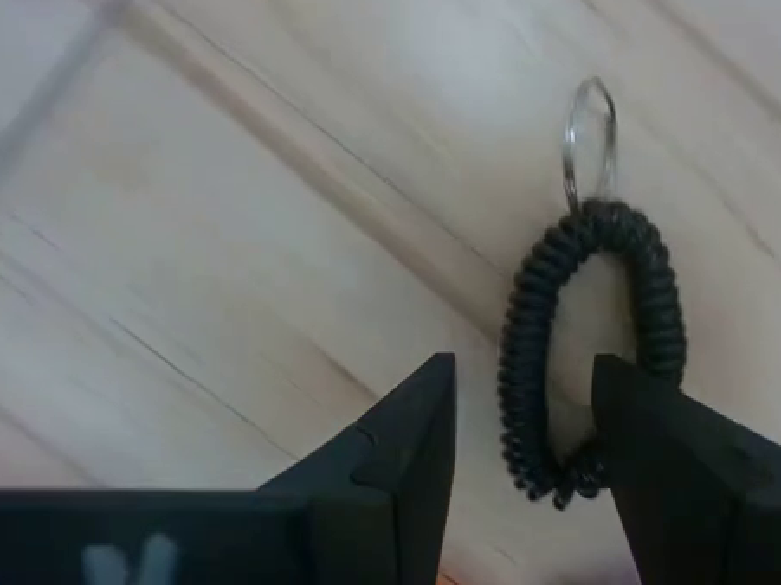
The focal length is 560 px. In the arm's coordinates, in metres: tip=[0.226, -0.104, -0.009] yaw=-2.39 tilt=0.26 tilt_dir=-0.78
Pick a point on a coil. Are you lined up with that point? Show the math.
Coil: at (522, 369)
Where the gripper would land: (526, 373)
Offset right in the picture ≈ -0.001 m
Offset up in the picture ≈ 0.001 m
Picture right, in the arm's axes = (cos(yaw), sin(yaw)) = (cos(-2.39), sin(-2.39)) = (-0.731, -0.683)
Picture up, in the arm's axes = (-sin(yaw), cos(yaw)) = (0.683, -0.731)
Move = offset right × picture right + offset up × picture up = -0.001 × (-0.731, -0.683) + 0.001 × (0.683, -0.731) = (0.001, 0.000) m
Goal = tip + move = (0.226, -0.104) + (0.001, 0.000) = (0.227, -0.104) m
Length of the move = √(0.001² + 0.000²) = 0.001 m
Lined up (within 0.02 m)? 0.001 < 0.02, so yes
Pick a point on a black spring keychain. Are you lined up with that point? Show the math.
Black spring keychain: at (594, 347)
Where the gripper would land: (526, 373)
Offset right in the picture ≈ 0.014 m
Offset up in the picture ≈ 0.003 m
Picture right, in the arm's axes = (cos(yaw), sin(yaw)) = (cos(-2.39), sin(-2.39)) = (-0.731, -0.683)
Picture up, in the arm's axes = (-sin(yaw), cos(yaw)) = (0.683, -0.731)
Move = offset right × picture right + offset up × picture up = 0.014 × (-0.731, -0.683) + 0.003 × (0.683, -0.731) = (-0.008, -0.012) m
Goal = tip + move = (0.226, -0.104) + (-0.008, -0.012) = (0.218, -0.116) m
Length of the move = √((-0.008)² + (-0.012)²) = 0.014 m
Lined up (within 0.02 m)? 0.014 < 0.02, so yes
